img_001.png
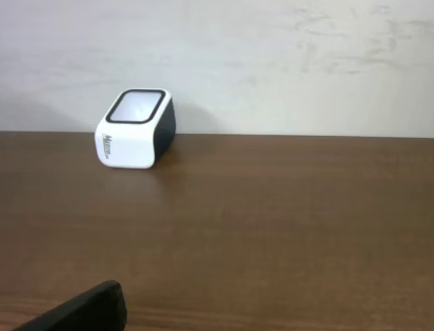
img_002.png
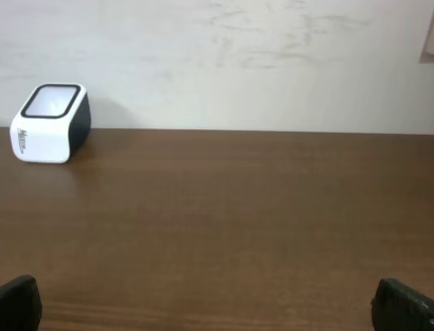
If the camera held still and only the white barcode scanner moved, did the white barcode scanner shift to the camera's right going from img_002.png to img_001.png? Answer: yes
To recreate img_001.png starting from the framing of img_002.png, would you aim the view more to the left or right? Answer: left
